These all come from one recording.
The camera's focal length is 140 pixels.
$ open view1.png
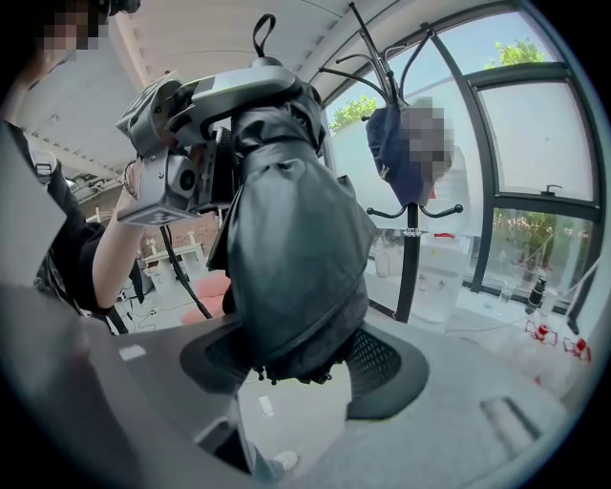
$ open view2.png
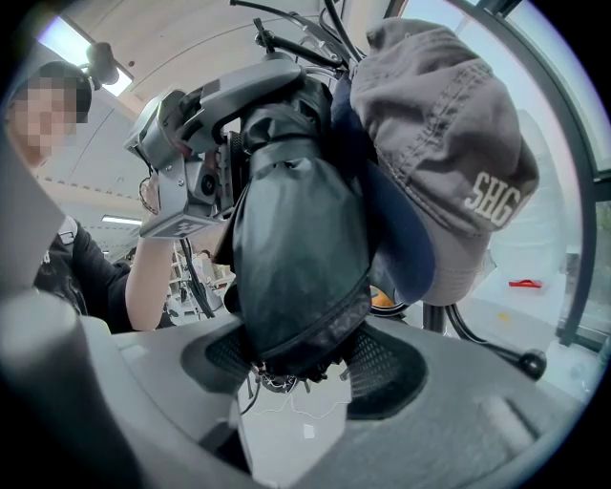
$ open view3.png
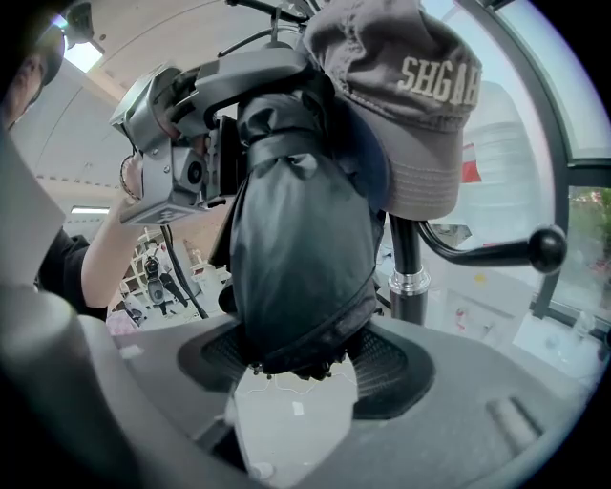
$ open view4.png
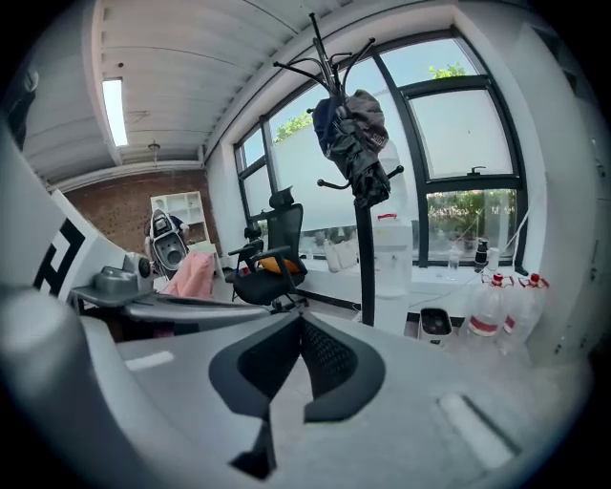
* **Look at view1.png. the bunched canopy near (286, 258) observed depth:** 7.3cm
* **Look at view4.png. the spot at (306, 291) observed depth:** 157.0cm
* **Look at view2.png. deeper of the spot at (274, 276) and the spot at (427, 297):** the spot at (427, 297)
